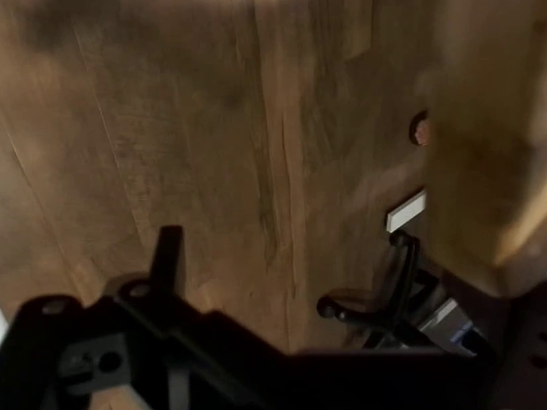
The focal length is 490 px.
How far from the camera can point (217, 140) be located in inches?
39.73

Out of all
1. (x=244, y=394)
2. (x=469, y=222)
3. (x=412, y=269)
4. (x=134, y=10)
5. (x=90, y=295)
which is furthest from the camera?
(x=412, y=269)

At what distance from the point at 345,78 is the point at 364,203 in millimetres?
425

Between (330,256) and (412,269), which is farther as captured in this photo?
(412,269)

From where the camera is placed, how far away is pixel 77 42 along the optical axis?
2.409 ft

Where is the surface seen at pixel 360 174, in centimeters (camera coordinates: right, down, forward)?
(24.5, -8.8, 142.1)

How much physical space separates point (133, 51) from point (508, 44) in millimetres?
815

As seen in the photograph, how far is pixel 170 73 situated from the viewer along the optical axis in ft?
2.85

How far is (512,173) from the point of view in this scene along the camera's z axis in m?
0.09

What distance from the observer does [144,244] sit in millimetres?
979

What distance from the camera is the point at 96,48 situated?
0.76 meters

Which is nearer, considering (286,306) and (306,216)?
(306,216)

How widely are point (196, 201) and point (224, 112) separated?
0.649ft

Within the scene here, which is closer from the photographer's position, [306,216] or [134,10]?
[134,10]

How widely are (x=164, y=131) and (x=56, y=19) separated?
0.28m

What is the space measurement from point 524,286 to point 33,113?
0.77 metres

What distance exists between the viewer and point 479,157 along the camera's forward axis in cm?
8.8

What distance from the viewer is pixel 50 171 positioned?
78.5 cm

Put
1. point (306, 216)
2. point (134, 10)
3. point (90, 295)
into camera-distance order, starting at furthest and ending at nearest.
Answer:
point (306, 216), point (90, 295), point (134, 10)

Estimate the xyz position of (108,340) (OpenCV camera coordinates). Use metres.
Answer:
(-0.038, 0.031, 0.109)

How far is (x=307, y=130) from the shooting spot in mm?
1190

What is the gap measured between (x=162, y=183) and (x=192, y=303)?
335mm

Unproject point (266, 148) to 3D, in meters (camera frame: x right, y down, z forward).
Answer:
(-0.017, -0.131, 1.116)
